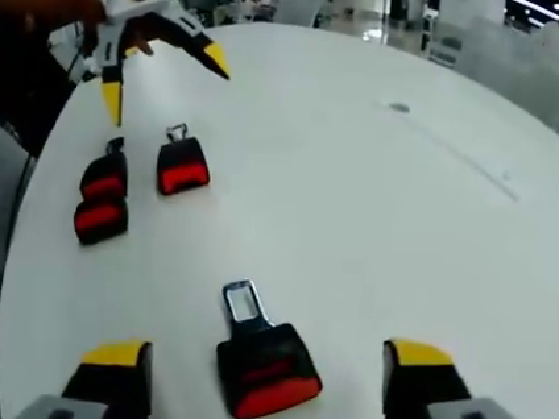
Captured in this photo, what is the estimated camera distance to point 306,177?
0.28m

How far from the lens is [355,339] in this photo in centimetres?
16.1

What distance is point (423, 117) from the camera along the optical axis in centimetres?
41.4

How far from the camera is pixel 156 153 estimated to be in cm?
32.4

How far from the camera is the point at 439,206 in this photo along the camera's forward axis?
253mm

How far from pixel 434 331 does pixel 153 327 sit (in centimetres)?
19.6

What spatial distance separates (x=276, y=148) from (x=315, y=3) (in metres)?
1.49

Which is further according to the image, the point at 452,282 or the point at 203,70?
the point at 203,70

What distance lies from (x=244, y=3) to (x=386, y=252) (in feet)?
19.98

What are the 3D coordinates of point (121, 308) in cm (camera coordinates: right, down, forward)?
(-11.4, 7.3, 17.1)

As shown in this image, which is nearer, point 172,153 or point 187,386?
point 187,386

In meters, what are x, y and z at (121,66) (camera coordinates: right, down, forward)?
(-0.165, -0.158, 0.237)

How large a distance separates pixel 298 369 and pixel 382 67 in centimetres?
74.9

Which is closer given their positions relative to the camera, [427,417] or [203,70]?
[427,417]

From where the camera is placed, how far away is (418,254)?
0.21m

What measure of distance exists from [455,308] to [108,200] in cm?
30.1

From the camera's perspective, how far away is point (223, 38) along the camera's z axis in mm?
1009

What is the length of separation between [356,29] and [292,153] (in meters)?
6.08

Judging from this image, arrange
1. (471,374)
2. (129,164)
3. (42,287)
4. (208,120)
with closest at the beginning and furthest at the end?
1. (471,374)
2. (42,287)
3. (129,164)
4. (208,120)

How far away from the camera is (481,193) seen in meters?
0.27

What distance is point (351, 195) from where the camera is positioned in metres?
0.26

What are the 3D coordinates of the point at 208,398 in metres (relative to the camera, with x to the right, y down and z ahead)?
(-0.039, 0.111, 0.132)

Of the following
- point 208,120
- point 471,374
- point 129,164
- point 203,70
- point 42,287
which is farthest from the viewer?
point 203,70
